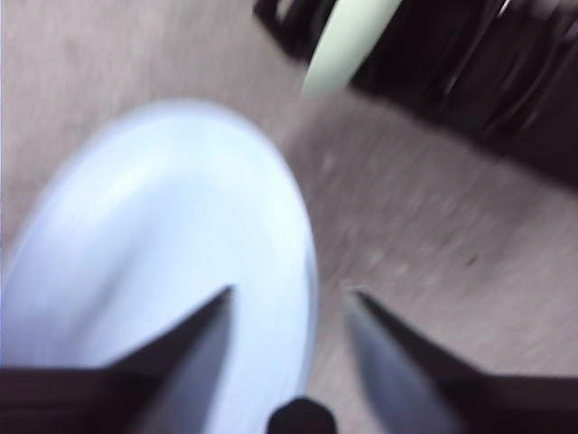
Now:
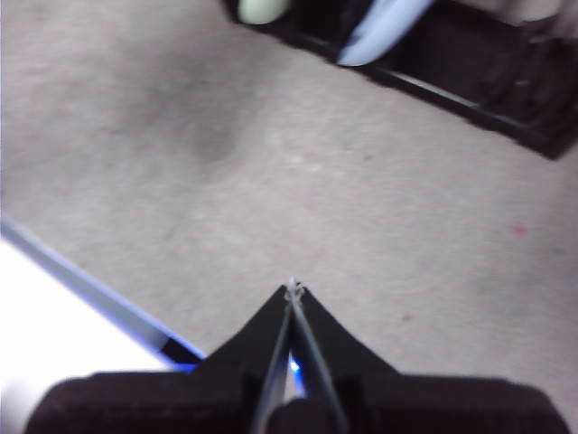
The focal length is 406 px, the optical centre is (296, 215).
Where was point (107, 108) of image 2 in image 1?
hidden
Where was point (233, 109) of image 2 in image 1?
[297, 184]
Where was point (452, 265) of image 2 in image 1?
out of view
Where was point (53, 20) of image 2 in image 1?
[88, 62]
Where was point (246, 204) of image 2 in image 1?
[317, 309]
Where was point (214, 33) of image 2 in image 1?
[270, 78]
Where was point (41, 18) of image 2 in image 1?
[75, 60]
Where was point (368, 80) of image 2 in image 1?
[476, 148]
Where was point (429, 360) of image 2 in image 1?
out of view
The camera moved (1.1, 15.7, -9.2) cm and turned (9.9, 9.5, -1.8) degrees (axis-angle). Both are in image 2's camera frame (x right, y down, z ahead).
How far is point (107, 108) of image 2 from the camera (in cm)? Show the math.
Same point in image 1: hidden, so can't triangulate
Estimated depth ~ 49.6 cm
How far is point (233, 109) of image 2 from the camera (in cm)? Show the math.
Same point in image 1: (297, 184)
Lens distortion: small
With the camera's turn undone = (297, 184) rotated by (-9.9, -9.5, 1.8) degrees = (229, 254)
Disparity in y = 254 - 109 = 145 px
Pixels from centre = 254 - 215 = 39 px
Depth = (focal length * move down - pixels from centre * move ahead) / disparity = (406 * 15.7 - 39 * (-9.2)) / 145 = (6374.2 - (-358.8)) / 145 = 6733 / 145 = 46.4 cm
